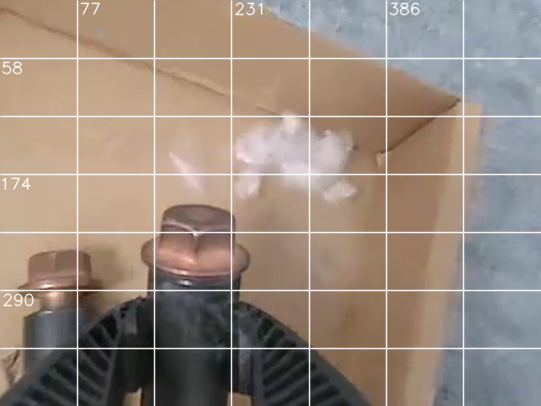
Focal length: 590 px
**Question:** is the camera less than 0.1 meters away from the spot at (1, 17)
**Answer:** Nope

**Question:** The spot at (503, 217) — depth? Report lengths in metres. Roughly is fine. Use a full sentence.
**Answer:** The distance from the camera to the spot at (503, 217) is 0.23 meters.

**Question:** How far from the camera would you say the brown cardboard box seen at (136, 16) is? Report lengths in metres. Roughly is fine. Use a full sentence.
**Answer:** The brown cardboard box seen at (136, 16) has a depth from the camera of 0.19 meters.

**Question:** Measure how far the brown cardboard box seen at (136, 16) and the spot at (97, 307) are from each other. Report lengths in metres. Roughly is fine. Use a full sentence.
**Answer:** The real-world distance between the brown cardboard box seen at (136, 16) and the spot at (97, 307) is approximately 0.10 meters.

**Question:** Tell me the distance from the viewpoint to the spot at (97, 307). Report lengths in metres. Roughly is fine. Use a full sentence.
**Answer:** The spot at (97, 307) is at a depth of 0.18 meters.

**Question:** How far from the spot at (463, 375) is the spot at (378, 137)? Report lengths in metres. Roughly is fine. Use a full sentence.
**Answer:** The segment joining the spot at (378, 137) and the spot at (463, 375) has a length of 0.09 meters.

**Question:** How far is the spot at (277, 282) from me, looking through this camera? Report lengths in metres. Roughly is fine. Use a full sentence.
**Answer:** The spot at (277, 282) lies at roughly 0.20 meters from the camera.

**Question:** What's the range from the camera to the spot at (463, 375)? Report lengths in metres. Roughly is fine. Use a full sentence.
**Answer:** Measured from the camera, the spot at (463, 375) is 0.20 meters away.

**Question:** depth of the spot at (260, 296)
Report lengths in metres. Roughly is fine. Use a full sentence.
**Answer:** Measured from the camera, the spot at (260, 296) is 0.20 meters away.

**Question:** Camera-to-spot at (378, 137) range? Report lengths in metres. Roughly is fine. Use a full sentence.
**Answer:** Relative to the camera, the spot at (378, 137) sits at a depth of 0.22 meters.

